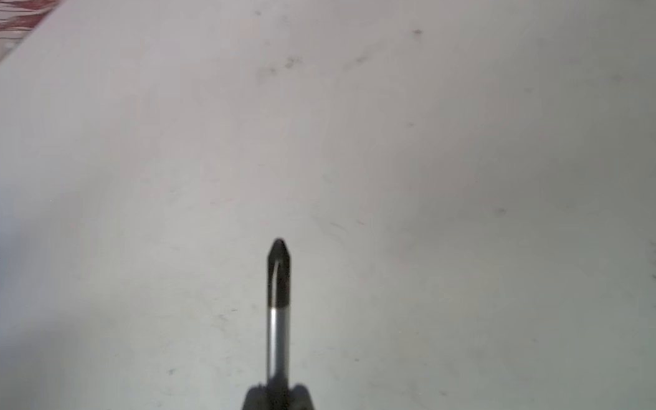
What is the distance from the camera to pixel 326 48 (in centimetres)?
27.4

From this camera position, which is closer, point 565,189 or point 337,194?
point 565,189

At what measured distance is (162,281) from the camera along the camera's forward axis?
0.31 metres

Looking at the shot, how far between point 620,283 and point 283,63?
0.711 feet

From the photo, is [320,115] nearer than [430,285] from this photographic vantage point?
No

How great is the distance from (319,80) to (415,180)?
0.09 metres

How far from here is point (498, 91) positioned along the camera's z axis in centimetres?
22.4

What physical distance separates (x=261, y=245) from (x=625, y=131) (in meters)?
0.20

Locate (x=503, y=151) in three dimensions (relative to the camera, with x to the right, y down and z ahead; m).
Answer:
(0.086, -0.026, 0.219)

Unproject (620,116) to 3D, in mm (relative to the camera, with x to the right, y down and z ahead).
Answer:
(128, -38, 200)

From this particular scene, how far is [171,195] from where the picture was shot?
0.32m

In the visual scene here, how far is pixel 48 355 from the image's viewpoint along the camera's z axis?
356 millimetres

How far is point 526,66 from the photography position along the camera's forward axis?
219 mm

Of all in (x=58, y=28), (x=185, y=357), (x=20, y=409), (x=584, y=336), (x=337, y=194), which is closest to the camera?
(x=584, y=336)

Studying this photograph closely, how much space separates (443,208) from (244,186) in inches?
5.20

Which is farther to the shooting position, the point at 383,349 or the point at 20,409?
the point at 20,409

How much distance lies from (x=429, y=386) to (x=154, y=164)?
0.822 ft

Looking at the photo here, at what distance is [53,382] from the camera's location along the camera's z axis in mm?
345

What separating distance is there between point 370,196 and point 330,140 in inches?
1.71

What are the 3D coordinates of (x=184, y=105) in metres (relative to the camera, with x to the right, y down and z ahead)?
(-0.118, -0.077, 0.327)

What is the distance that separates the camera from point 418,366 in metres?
0.22

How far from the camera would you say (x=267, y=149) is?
0.28 m

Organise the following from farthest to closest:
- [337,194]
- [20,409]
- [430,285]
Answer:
1. [20,409]
2. [337,194]
3. [430,285]
